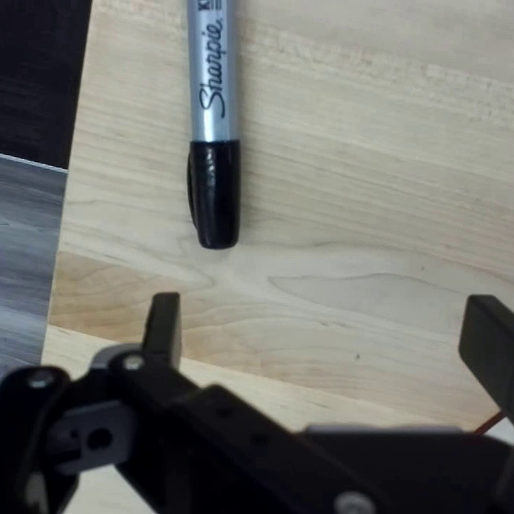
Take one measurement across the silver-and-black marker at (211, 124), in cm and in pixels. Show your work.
Physical size ≈ 2.0 cm
Edges: (192, 124), (238, 124)
Apparent size = 238 − 192 = 46 px
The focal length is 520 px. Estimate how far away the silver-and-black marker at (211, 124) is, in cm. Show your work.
Distance = focal length × physical size / apparent size = 520 × 2.0 / 46 = 22.6 cm
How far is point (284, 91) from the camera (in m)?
0.242
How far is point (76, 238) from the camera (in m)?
0.267
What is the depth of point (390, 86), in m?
0.238
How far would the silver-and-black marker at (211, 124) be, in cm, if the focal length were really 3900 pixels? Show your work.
Distance = focal length × physical size / apparent size = 3900 × 2.0 / 46 = 169.6 cm
